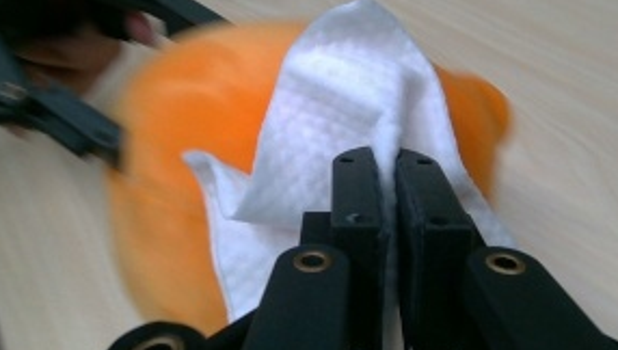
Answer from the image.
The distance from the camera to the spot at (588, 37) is 25.1 centimeters.
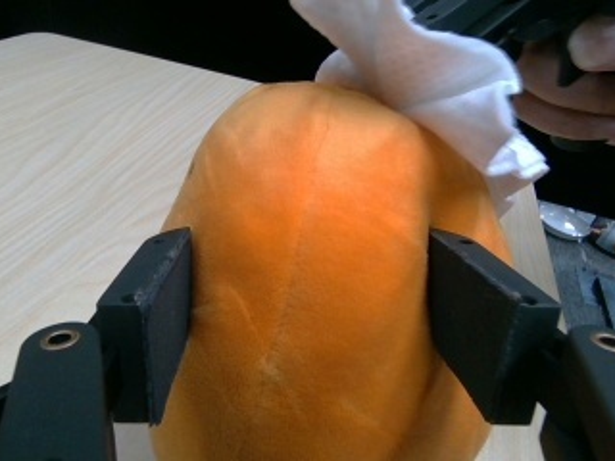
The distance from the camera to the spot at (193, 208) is 9.3 centimeters.
